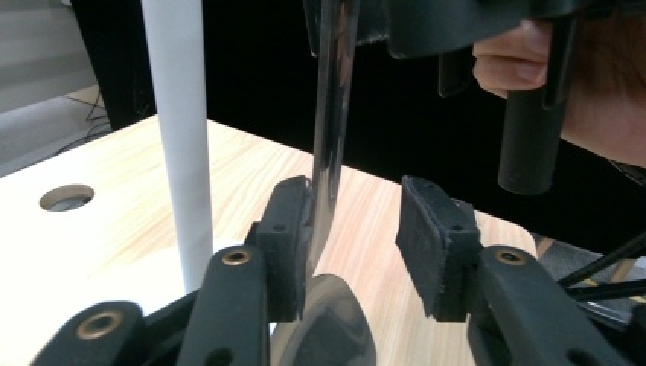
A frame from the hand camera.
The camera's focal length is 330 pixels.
(1) Taking pixel (282,292) as the reference, how far behind it is pixel (79,270) in depth?
a. 21 cm
b. 45 cm
Solution: a. 21 cm
(2) For this image, determine the depth of pixel (156,84).
a. 23 cm
b. 42 cm
c. 13 cm
d. 78 cm
Solution: c. 13 cm
(3) Is pixel (431,227) nearer to the camera than pixel (218,86), or the other way round?
a. pixel (431,227)
b. pixel (218,86)
Solution: a. pixel (431,227)
